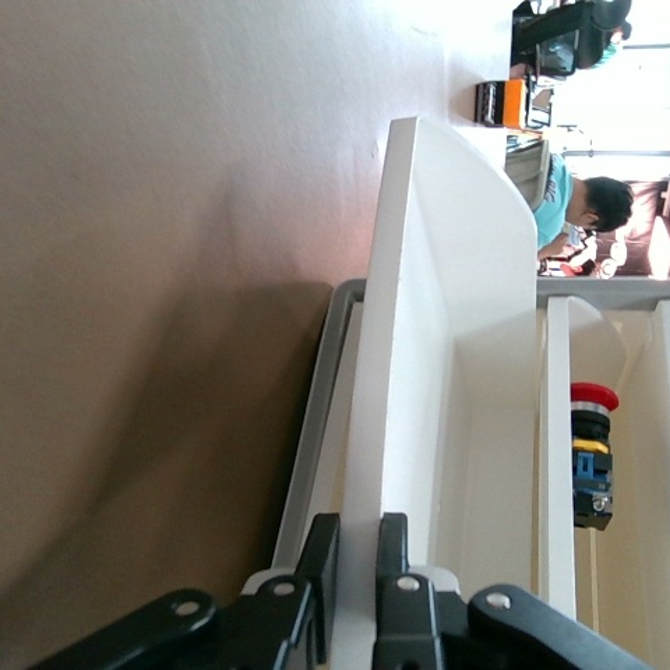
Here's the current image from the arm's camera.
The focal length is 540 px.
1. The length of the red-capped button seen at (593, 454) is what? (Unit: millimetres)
83 mm
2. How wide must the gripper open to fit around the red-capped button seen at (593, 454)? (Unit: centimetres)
2.2 cm
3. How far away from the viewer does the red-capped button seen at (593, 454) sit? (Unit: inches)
11.7 in
